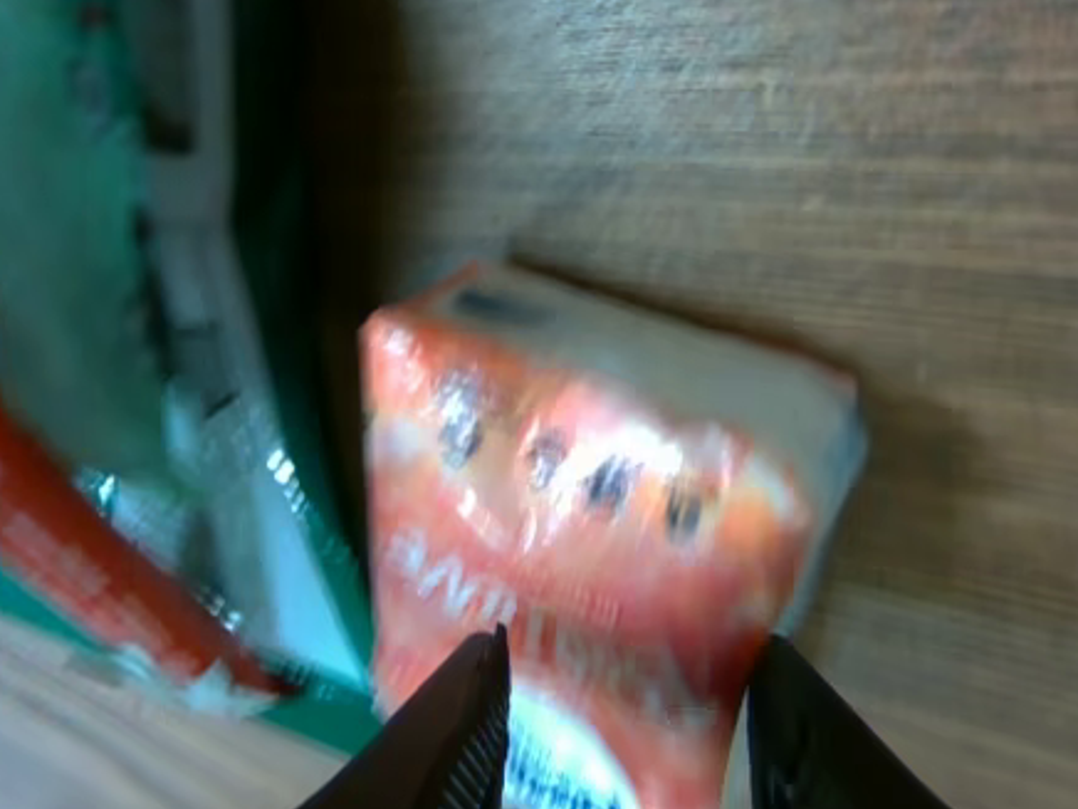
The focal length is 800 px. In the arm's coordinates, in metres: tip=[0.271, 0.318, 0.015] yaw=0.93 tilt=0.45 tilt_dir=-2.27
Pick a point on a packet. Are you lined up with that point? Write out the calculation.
Packet: at (616, 453)
Going straight down, the gripper lands at: (625, 671)
Offset right in the image ≈ 0.001 m
Offset up in the image ≈ 0.032 m
Image right, in the arm's axes = (cos(yaw), sin(yaw)) = (cos(0.93), sin(0.93)) = (0.598, 0.802)
Image up, in the arm's axes = (-sin(yaw), cos(yaw)) = (-0.802, 0.598)
Move = offset right × image right + offset up × image up = 0.001 × (0.598, 0.802) + 0.032 × (-0.802, 0.598) = (-0.025, 0.020) m
New position = tip + move = (0.271, 0.318) + (-0.025, 0.020) = (0.246, 0.338) m
Length of the move = √((-0.025)² + 0.020²) = 0.032 m
Lined up (within 0.02 m)? 0.032 ≥ 0.02, so no
